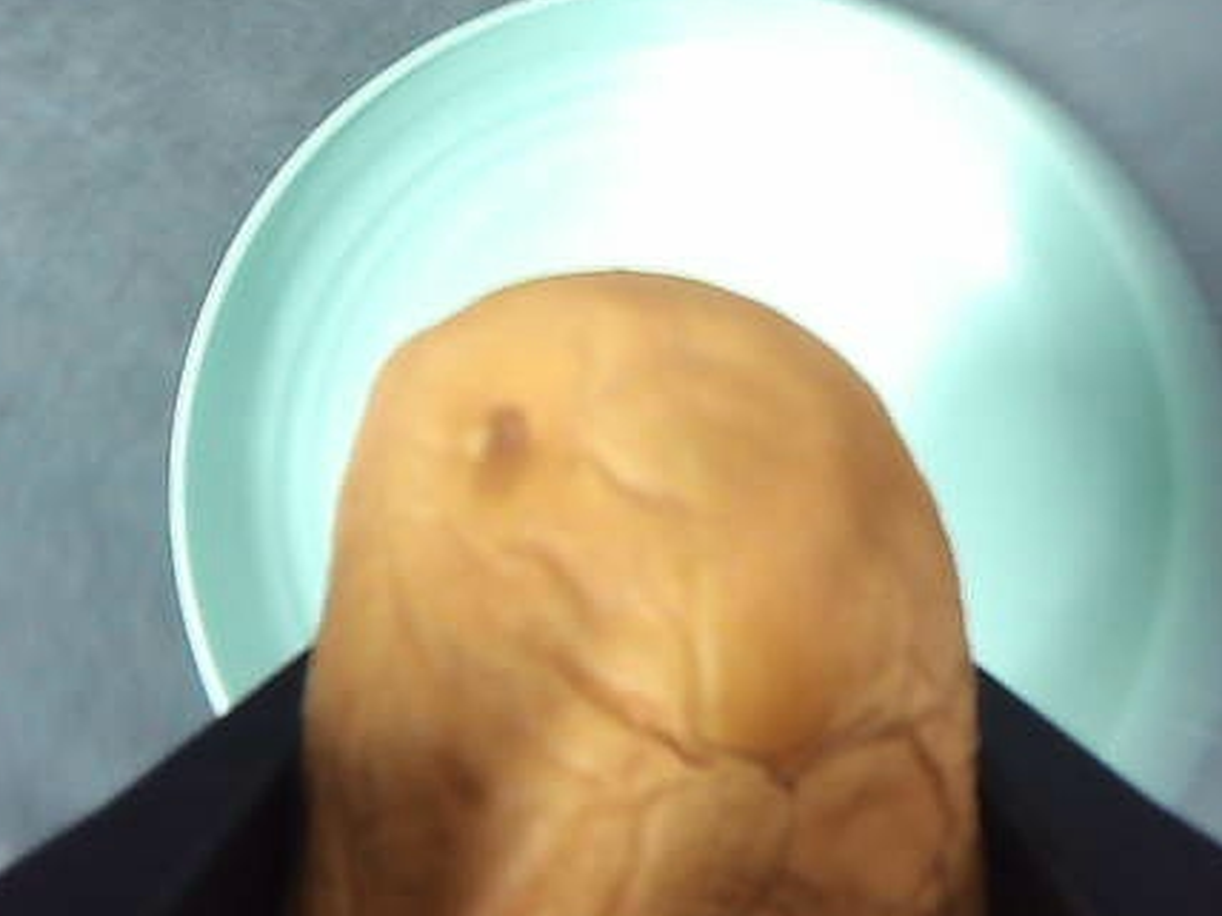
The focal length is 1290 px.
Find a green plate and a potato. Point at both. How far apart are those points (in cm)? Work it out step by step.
Green plate: pixel (795, 146), depth ≈ 27.0 cm
Potato: pixel (640, 749), depth ≈ 7.9 cm
Gap in the image plane ≈ 7.5 cm
Depth gap = 27.0 - 7.9 = 19.1 cm
Straight-line distance = √(gap in the image plane² + depth gap²) = √(7.5² + 19.1²) = 20.5 cm
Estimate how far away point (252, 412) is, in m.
0.266
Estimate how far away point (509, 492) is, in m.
0.087
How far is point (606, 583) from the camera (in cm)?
8.3
